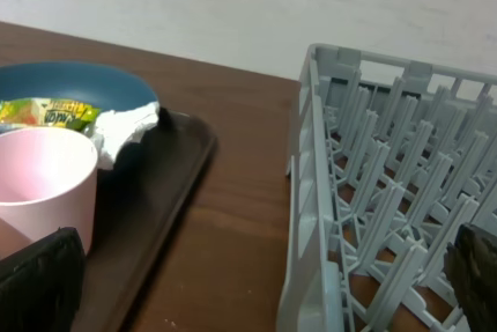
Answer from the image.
Question: Could you tell me how far to the left or right the blue bowl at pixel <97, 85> is from the fingers in millimeters? A rough figure will do.
Answer: left 191

Question: What's the distance from the claw tips to the tray at pixel <143, 191> in millimeters? A rough figure will do. Number only.
Answer: 276

Question: Does reaching the pink cup mean moving the hand left or right?
Answer: left

